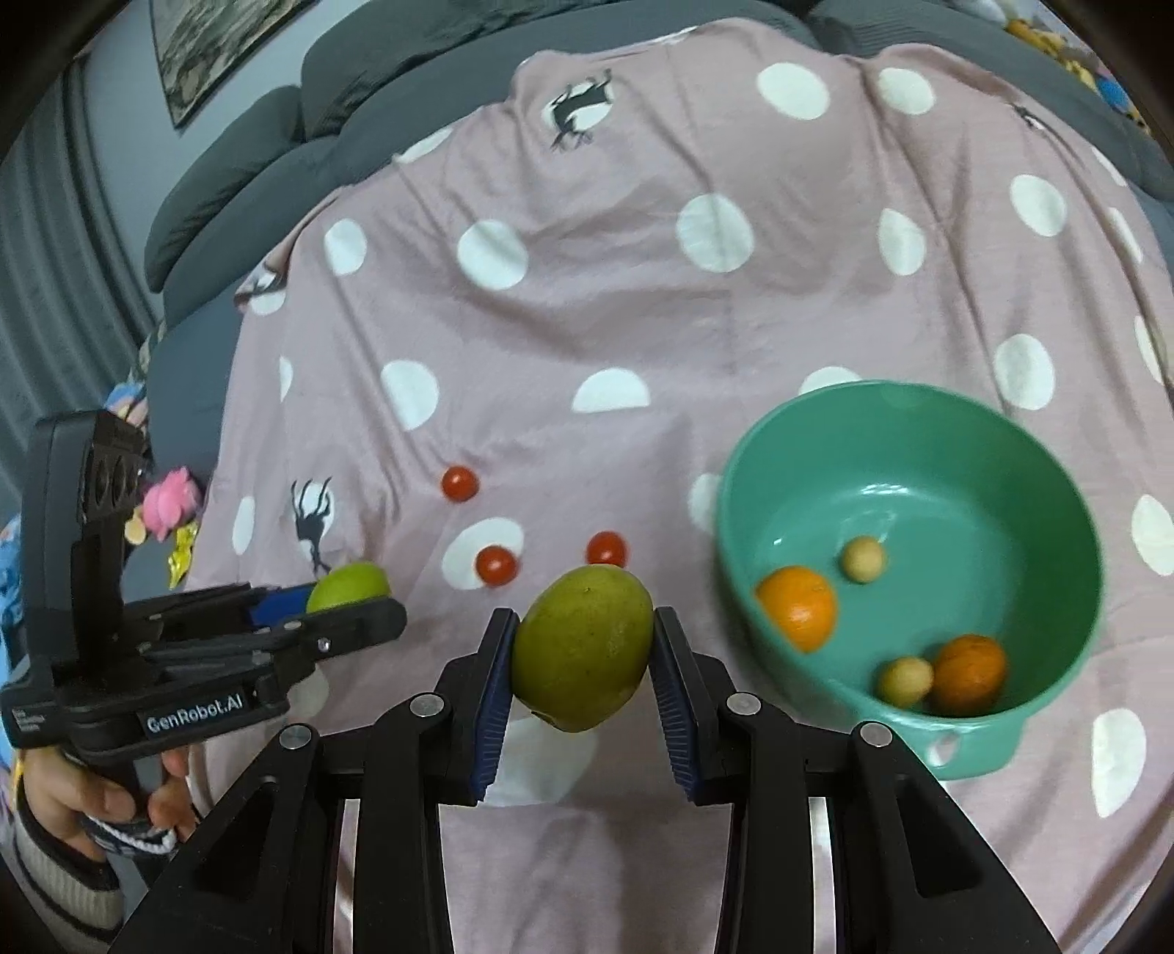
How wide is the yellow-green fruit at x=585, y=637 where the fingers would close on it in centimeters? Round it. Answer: 3 cm
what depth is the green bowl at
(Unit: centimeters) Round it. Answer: 24 cm
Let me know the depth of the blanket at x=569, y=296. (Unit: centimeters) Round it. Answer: 37 cm
